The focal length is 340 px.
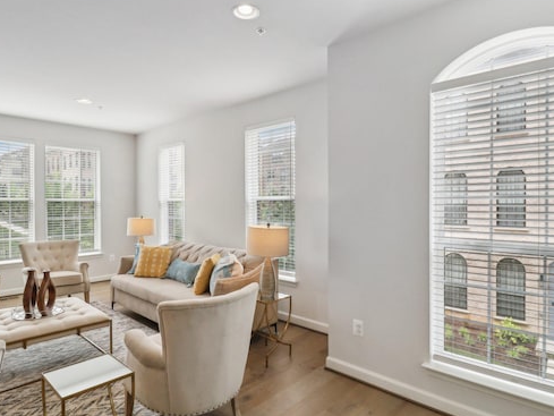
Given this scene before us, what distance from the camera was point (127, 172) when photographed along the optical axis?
6.42 m

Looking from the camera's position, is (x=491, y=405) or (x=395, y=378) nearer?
(x=491, y=405)

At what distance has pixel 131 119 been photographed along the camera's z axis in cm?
540

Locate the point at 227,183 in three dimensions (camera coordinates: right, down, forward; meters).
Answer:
(-0.68, -0.34, 4.73)

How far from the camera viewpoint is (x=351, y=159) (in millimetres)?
2732

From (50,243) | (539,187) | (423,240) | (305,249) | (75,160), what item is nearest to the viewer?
(539,187)

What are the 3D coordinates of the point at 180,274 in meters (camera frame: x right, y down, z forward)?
(-1.15, 0.80, 4.12)

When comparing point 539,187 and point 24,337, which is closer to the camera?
point 539,187

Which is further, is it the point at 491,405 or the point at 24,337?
the point at 24,337

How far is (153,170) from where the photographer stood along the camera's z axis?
611 centimetres

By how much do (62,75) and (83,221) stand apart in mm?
3098

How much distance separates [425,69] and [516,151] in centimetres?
79

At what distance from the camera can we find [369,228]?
263 cm

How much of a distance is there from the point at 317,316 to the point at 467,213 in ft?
6.75

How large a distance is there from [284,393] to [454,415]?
1.12 metres

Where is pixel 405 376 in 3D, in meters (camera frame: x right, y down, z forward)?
(0.91, 1.20, 2.45)

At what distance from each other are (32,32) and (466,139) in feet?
10.6

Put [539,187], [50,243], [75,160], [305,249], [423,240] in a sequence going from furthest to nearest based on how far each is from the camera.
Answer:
[75,160]
[50,243]
[305,249]
[423,240]
[539,187]

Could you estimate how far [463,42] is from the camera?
2190mm

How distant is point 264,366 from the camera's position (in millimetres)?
2926

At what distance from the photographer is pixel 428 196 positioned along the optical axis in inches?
92.4

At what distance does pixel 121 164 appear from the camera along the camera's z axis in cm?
635

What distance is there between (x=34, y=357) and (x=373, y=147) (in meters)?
3.44
